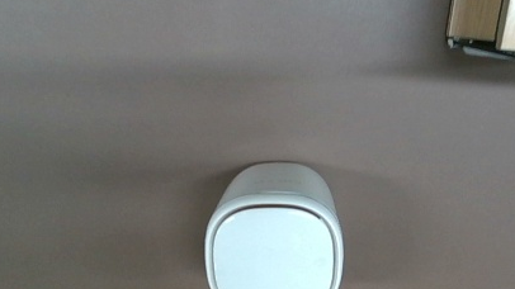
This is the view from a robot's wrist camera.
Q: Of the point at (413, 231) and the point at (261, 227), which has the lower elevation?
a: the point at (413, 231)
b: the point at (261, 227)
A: a
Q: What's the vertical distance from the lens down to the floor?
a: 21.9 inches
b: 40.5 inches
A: a
